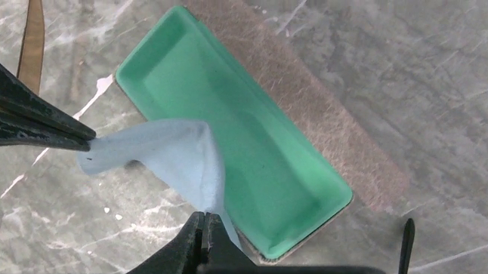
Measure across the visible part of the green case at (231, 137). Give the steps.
True size ≈ 15.9 cm
Edges: (144, 39), (314, 230)
Apparent size = √((314 - 144)² + (230 - 39)²) = 256 px
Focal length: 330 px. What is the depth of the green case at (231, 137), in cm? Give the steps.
Depth = focal length · true size / apparent size = 330 · 15.9 / 256 = 20.5 cm
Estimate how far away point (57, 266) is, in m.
0.251
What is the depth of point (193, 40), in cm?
21.5
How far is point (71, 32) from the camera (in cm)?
24.5
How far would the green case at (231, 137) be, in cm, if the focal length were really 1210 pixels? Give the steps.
Depth = focal length · true size / apparent size = 1210 · 15.9 / 256 = 75.2 cm
